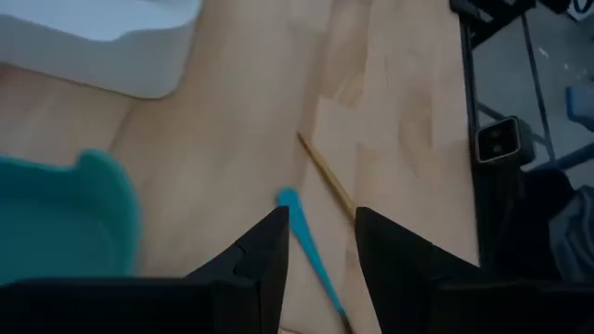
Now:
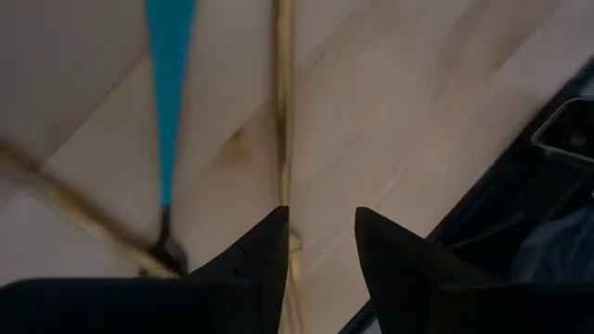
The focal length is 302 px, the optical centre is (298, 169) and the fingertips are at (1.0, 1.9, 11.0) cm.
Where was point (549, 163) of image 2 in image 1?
[499, 167]
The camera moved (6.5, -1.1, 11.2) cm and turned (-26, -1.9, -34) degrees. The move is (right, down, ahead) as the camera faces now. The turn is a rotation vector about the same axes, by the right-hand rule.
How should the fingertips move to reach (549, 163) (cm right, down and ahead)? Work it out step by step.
Same point in image 1: (499, 167)
Lens distortion: small
With the camera's turn undone = (499, 167) rotated by (26, 1.9, 34) degrees = (522, 155)
Disparity in x = 522 - 549 = -27 px
Pixels from centre = 522 - 298 = 224 px
Depth = (focal length * move right - pixels from centre * move ahead) / disparity = (302 * 6.5 - 224 * 11.2) / (-27) = (1963 - 2508.8) / (-27) = -545.8 / (-27) = 20.2 cm
Right of the camera ≈ 17.0 cm
Down from the camera ≈ -0.4 cm
Offset = (right, down, depth) - fingertips = (17.0, -0.4, 20.2) - (1.0, 1.9, 11.0) = (16.0, -2.3, 9.2) cm
Would closing now pinch that exact spot? no
